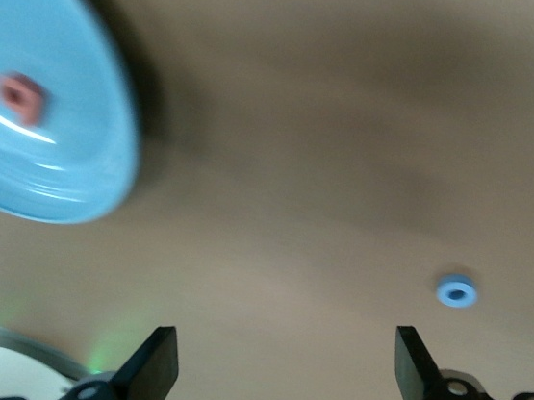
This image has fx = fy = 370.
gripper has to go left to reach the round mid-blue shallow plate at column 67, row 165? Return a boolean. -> True
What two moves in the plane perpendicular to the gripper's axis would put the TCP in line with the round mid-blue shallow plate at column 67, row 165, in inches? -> left by 6.2, then up by 2.9
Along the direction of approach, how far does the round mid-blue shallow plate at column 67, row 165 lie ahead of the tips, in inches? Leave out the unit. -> 3.8
